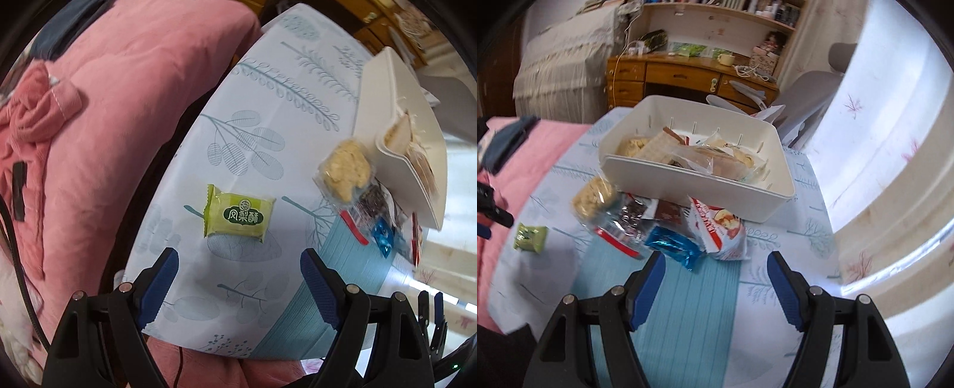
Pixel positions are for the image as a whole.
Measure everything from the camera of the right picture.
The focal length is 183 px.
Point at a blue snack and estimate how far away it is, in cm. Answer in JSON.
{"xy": [672, 246], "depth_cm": 24.3}
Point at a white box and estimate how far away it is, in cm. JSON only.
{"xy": [686, 185], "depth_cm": 25.7}
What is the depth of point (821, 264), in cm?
30.4
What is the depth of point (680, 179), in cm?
24.8
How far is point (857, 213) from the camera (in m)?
0.29
